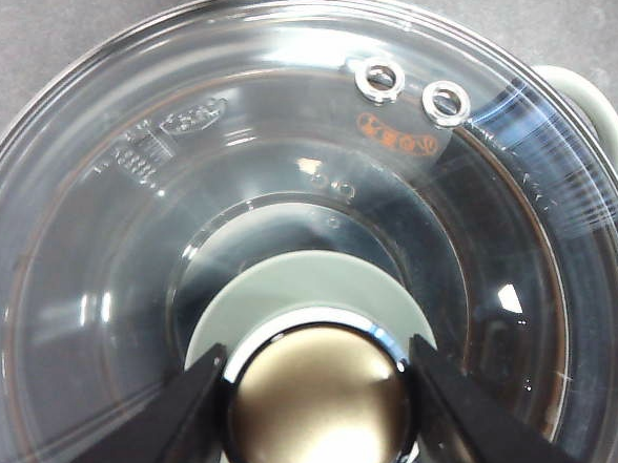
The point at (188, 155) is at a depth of 214 millimetres.
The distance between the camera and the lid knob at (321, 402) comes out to 105 millimetres.
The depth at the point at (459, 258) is 254 millimetres.
